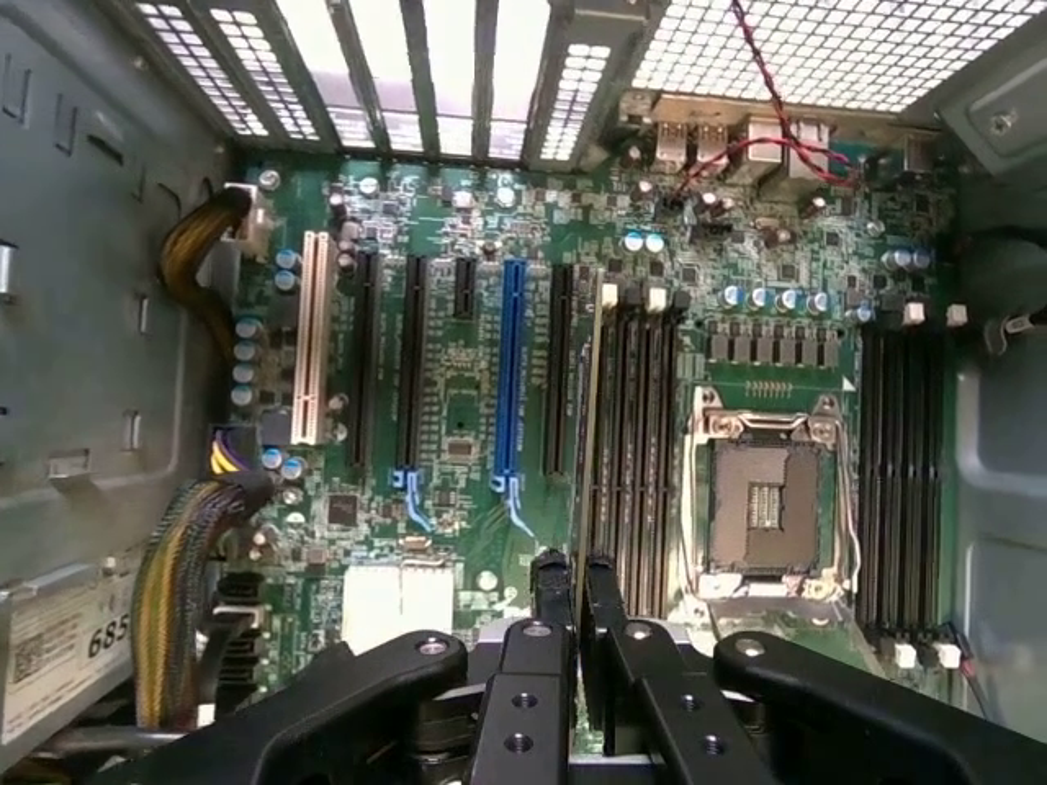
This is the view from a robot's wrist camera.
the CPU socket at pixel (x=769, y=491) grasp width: 2 in
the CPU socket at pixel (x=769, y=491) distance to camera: 11 in
